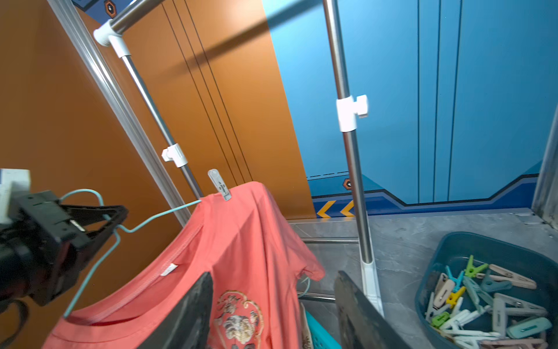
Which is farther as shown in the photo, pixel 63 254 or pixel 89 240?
pixel 89 240

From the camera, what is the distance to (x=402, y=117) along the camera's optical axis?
524mm

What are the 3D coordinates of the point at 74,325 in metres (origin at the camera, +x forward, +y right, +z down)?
(0.209, -0.212, 0.154)

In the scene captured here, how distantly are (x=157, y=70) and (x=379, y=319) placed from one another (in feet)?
2.594

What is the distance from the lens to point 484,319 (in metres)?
0.352

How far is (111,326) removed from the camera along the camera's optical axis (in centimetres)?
22.2

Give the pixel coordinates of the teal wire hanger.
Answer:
(169, 211)

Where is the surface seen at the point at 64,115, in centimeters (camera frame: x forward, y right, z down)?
(59.1, -63.1, -15.5)

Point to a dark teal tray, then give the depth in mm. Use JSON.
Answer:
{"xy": [453, 247], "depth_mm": 449}

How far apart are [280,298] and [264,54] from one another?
538 millimetres

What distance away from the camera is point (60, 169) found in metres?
0.569

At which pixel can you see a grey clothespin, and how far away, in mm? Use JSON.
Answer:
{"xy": [220, 184], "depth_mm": 335}

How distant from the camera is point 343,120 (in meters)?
0.331

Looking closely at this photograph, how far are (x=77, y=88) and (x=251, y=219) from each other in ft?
2.416

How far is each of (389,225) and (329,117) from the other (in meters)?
0.362

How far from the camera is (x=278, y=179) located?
71.7 centimetres

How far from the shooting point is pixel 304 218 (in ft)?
2.488

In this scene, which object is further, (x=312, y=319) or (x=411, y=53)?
(x=411, y=53)

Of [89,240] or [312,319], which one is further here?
[312,319]

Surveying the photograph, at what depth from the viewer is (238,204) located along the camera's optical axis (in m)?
0.332
